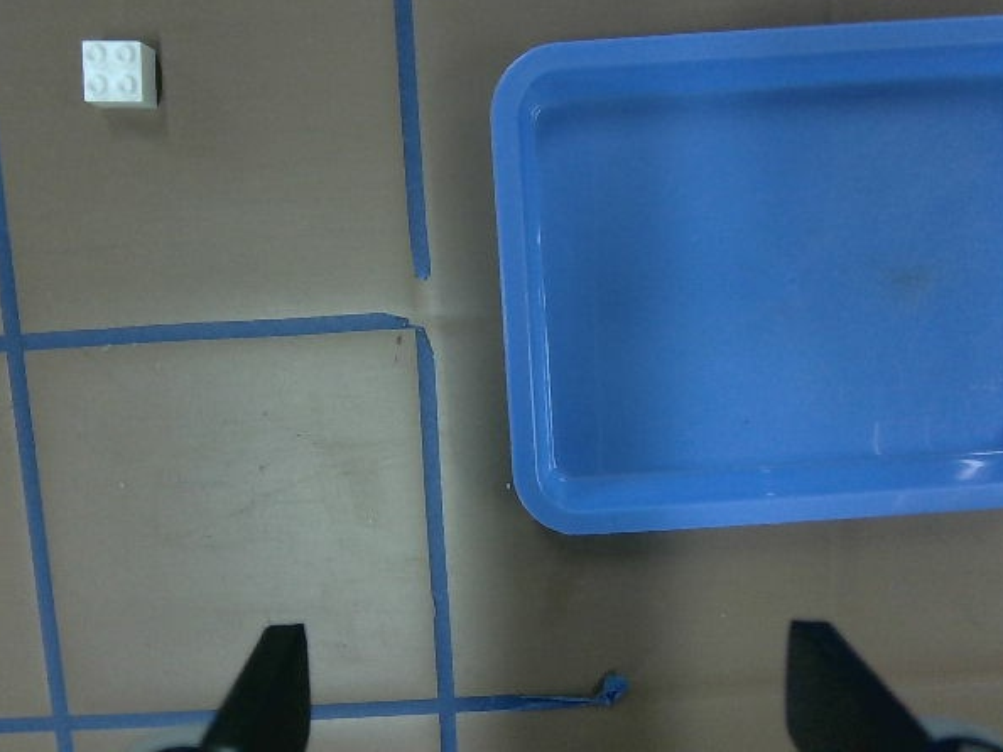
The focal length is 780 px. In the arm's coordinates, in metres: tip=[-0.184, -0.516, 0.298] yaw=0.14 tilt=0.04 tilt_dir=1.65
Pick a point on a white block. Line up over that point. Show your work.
White block: pixel (117, 66)
Spot straight below the gripper: (516, 422)
Error right in the image ≈ -0.209 m
Error up in the image ≈ 0.193 m
Image right, in the arm's axes = (cos(yaw), sin(yaw)) = (cos(0.14), sin(0.14)) = (0.990, 0.140)
Image up, in the arm's axes = (-sin(yaw), cos(yaw)) = (-0.140, 0.990)
Move = error right * image right + error up * image up = -0.209 * (0.990, 0.140) + 0.193 * (-0.140, 0.990) = (-0.234, 0.162) m
New position = tip + move = (-0.184, -0.516) + (-0.234, 0.162) = (-0.418, -0.354) m
Distance to move = sqrt((-0.234)^2 + 0.162^2) = 0.285 m
Lined up before moving (within 0.02 m)? 0.285 >= 0.02, so no
